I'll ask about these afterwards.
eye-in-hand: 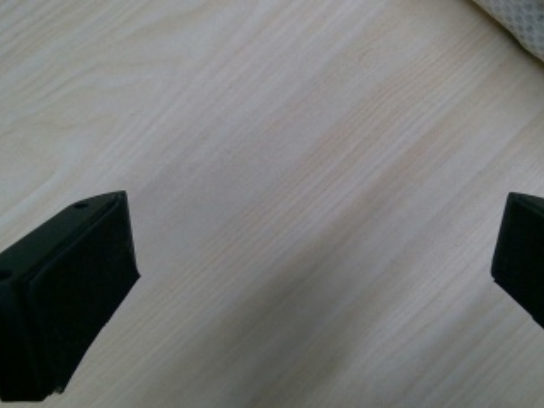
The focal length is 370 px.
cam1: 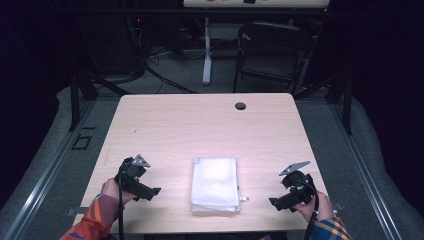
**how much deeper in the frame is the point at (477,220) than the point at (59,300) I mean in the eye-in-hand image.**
~8.8 centimetres.

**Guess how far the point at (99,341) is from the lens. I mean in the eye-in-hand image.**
~14.9 centimetres.

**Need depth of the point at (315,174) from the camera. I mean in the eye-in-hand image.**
~15.9 centimetres.

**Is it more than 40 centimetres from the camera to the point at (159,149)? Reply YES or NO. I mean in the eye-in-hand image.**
NO.

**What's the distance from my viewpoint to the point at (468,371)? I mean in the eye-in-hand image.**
~14.3 centimetres.

